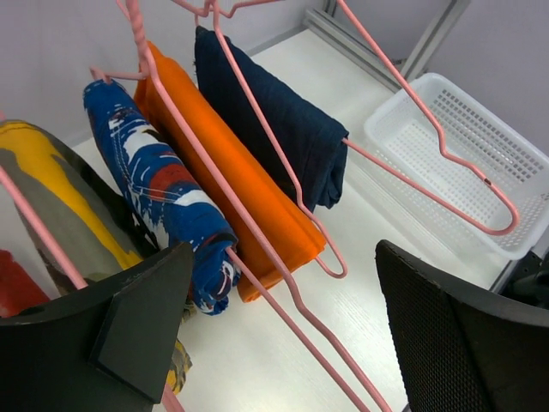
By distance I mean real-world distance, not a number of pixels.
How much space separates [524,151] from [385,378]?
1.693 feet

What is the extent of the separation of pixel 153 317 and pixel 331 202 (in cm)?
39.7

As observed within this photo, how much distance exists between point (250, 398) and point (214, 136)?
1.258 feet

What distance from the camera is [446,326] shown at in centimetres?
8.3

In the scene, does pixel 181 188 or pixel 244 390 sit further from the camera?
pixel 244 390

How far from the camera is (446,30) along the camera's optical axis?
2.105 feet

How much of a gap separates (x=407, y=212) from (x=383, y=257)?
0.568 metres

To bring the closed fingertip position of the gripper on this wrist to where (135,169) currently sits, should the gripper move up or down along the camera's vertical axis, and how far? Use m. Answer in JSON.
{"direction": "up", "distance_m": 0.051}

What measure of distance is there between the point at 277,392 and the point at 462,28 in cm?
78.3

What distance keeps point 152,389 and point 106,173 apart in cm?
57.4

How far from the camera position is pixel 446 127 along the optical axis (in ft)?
2.420

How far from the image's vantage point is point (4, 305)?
0.341 m

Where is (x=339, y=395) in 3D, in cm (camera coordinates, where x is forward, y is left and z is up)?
(50.2, -9.1, -28.5)

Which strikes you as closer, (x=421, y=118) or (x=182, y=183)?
(x=182, y=183)

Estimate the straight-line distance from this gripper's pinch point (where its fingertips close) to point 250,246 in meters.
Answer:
0.196

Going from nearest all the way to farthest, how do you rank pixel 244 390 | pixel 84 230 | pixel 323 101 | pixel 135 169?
1. pixel 84 230
2. pixel 135 169
3. pixel 244 390
4. pixel 323 101

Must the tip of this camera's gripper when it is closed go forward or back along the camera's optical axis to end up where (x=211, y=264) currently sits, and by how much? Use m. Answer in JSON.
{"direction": "forward", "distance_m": 0.106}

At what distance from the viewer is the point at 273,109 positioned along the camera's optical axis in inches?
14.09

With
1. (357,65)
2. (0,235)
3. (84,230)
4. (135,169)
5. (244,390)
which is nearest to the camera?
(84,230)

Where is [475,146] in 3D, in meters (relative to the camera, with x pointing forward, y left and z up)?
(0.716, -0.424, 0.130)

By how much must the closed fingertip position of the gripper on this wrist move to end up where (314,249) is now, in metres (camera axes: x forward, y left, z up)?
(0.143, -0.030, -0.018)

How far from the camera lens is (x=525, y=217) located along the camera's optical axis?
61.5cm

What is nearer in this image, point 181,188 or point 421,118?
point 181,188

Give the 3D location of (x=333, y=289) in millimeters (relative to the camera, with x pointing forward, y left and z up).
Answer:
(572, -93, -142)

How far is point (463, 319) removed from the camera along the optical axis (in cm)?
7.5

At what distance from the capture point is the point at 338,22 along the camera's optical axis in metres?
0.843

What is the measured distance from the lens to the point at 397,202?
2.199 feet
